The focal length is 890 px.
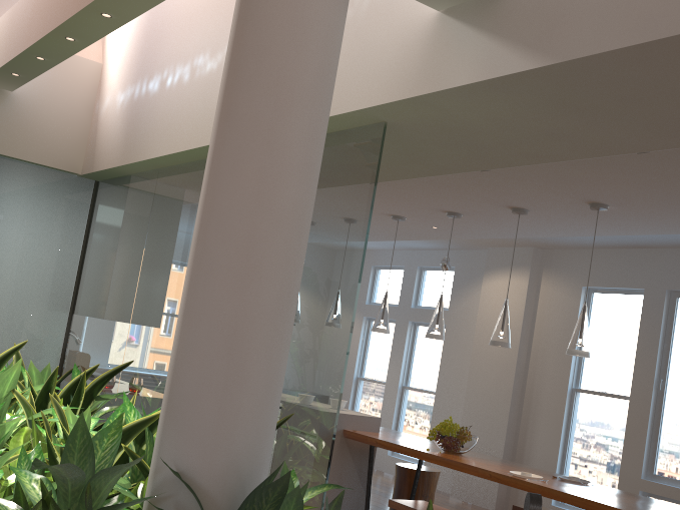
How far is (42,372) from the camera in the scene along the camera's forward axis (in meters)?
5.46

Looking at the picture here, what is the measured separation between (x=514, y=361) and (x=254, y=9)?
6953 millimetres

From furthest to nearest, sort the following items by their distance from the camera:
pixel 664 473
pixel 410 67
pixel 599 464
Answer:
pixel 599 464, pixel 664 473, pixel 410 67

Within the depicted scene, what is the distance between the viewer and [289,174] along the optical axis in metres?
2.49

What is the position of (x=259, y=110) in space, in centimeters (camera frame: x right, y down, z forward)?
(-22, -40, 248)

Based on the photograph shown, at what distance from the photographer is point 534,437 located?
8.68 meters

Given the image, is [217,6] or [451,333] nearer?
[217,6]

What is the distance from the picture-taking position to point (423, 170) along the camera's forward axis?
4406 mm

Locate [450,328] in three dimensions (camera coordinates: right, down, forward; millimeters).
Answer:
(1259, 835, 10075)

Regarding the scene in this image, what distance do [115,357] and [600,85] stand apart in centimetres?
380

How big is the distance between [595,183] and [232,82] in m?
3.16

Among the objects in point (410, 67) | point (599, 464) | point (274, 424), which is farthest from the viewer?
point (599, 464)

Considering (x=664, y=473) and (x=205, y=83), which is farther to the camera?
(x=664, y=473)

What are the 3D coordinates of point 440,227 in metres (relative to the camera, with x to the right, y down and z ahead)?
(0.87, -0.24, 7.71)

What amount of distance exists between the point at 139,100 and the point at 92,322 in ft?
5.02

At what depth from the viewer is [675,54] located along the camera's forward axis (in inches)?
95.1

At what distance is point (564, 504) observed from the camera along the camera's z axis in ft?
27.1

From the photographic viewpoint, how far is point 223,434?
2.39m

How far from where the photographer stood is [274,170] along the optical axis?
2.47m

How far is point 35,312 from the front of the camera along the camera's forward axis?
6.39 metres

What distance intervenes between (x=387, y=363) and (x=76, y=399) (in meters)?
6.82

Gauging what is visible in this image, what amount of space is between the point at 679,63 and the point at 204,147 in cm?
284

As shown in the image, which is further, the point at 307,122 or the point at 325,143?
the point at 325,143
